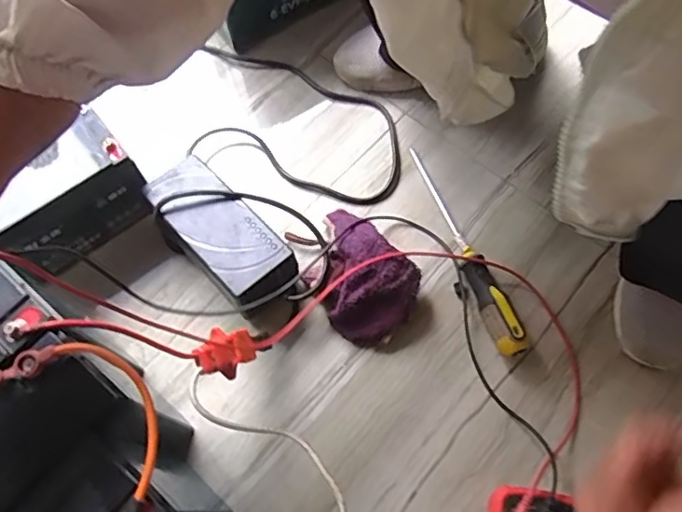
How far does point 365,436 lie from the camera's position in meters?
0.515

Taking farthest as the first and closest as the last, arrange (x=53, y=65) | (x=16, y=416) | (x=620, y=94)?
(x=16, y=416), (x=53, y=65), (x=620, y=94)

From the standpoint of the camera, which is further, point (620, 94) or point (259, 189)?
point (259, 189)

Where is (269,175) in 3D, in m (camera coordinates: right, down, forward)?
(-0.079, -0.090, 0.637)

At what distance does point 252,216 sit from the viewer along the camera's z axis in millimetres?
548

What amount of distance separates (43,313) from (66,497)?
5.05 inches

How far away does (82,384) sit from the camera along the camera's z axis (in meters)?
0.383

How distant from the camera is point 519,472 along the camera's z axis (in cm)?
49.7

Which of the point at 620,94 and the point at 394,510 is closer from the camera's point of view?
the point at 620,94

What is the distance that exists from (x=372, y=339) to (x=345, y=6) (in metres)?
0.450

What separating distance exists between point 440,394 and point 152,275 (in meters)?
0.317

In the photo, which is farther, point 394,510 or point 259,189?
point 259,189

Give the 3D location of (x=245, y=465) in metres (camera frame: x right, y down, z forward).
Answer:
(-0.087, 0.191, 0.512)

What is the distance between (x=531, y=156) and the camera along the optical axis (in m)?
0.636

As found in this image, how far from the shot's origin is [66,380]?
383 millimetres

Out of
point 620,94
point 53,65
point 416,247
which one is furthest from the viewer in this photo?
point 416,247

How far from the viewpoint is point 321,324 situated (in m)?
0.562

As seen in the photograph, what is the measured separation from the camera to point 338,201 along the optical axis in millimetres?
622

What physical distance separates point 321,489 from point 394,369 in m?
0.127

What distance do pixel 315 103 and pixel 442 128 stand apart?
0.525 feet

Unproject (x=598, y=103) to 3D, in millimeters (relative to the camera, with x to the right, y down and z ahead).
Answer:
(107, -63, 232)

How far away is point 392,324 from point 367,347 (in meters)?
0.037

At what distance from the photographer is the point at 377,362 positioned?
1.784ft
